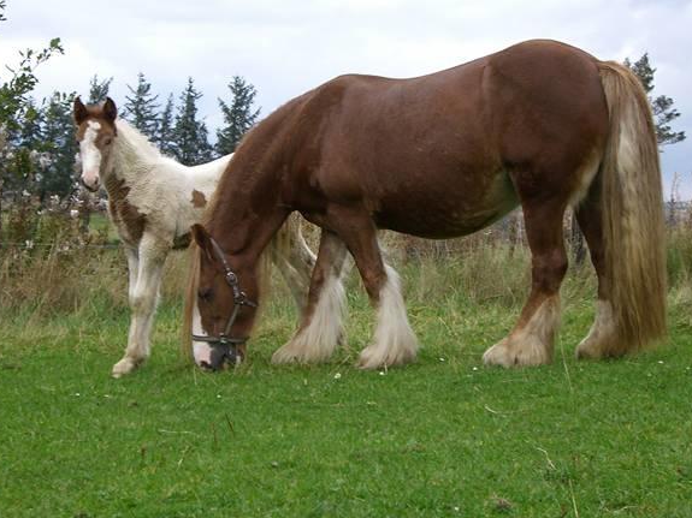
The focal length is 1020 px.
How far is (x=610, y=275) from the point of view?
7376 mm

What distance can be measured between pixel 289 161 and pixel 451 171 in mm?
1439

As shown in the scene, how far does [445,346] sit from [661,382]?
2707 millimetres

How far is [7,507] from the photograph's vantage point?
171 inches

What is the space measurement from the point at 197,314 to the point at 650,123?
371cm

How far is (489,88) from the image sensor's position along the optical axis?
24.6 ft

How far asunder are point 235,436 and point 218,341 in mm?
2513

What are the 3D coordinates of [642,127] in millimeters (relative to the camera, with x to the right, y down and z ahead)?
(2075, -920, 7202)

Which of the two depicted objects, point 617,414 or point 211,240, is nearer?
point 617,414

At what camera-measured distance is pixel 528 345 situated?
294 inches

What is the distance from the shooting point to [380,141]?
7923mm

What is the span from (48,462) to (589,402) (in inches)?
123

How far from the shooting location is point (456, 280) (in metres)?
12.4

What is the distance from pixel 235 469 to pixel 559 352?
13.9 feet

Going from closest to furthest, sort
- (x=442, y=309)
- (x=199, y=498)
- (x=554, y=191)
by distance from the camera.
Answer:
(x=199, y=498)
(x=554, y=191)
(x=442, y=309)

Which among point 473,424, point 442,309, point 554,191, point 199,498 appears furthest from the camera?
point 442,309

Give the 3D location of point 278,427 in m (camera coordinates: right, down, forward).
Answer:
(-0.38, 0.95, 5.76)

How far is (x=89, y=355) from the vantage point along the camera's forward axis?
921cm

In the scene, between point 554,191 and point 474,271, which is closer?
point 554,191

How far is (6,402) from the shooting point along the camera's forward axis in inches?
270

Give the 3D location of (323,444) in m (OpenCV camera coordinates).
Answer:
(-0.12, 0.96, 5.29)

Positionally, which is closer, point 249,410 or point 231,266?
point 249,410

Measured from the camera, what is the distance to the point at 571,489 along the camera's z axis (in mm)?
4296
